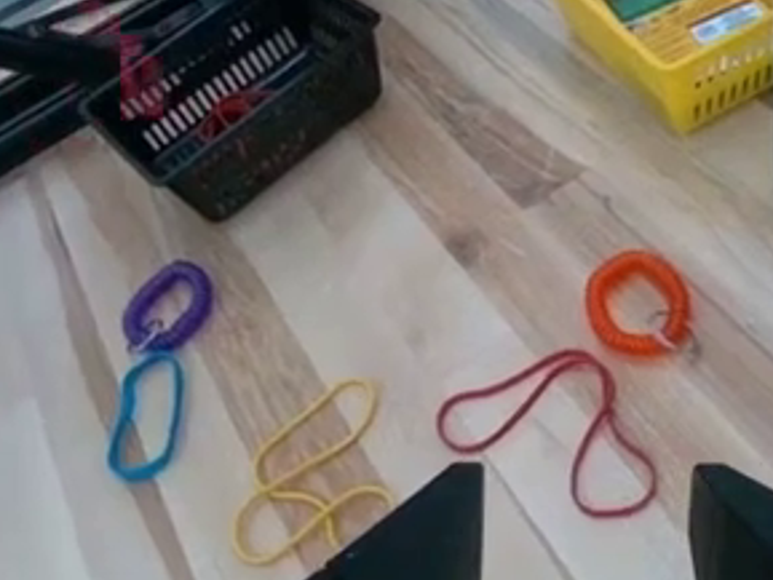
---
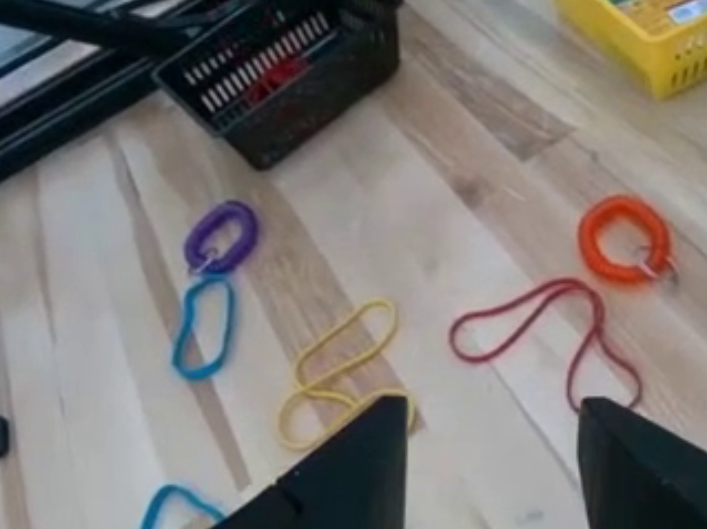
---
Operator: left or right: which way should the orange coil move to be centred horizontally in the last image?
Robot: left
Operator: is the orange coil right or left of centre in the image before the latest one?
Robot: right
